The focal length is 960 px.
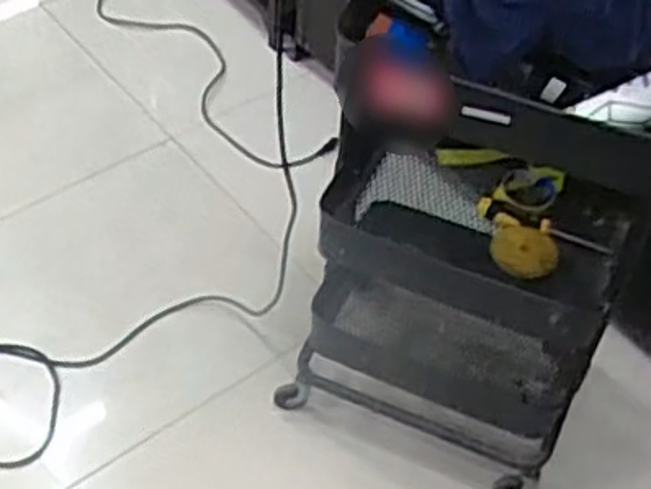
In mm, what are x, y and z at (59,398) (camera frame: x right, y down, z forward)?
(-473, 274, 1692)

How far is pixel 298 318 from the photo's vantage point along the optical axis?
1.763m

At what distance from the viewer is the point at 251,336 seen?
1773 millimetres

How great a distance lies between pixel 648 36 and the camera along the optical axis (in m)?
1.099

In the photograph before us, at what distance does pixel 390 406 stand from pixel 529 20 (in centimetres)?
71.5

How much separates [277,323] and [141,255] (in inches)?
12.04

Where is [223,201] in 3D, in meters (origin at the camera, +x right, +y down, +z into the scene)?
(-0.212, -0.088, 1.986)

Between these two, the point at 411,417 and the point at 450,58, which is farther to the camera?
the point at 411,417

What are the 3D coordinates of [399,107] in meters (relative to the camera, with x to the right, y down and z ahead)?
(0.096, -0.178, 1.249)

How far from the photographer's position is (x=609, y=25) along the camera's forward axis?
1.085 m

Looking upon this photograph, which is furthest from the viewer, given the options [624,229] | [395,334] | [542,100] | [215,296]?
[215,296]

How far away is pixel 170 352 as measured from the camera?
1.761 m

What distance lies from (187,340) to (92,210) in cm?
34.7

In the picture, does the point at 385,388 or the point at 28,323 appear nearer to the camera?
the point at 385,388

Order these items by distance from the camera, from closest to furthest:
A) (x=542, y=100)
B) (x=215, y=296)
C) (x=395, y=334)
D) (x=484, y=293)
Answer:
(x=542, y=100)
(x=484, y=293)
(x=395, y=334)
(x=215, y=296)

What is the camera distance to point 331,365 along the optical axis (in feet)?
5.188

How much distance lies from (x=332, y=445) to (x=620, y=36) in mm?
860

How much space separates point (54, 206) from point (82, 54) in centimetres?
57.4

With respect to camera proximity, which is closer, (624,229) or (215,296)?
(624,229)

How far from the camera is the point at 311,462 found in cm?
162.3

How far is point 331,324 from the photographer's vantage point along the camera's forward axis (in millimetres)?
1552

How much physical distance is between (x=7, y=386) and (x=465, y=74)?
1.017m

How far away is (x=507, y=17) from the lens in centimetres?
107.4
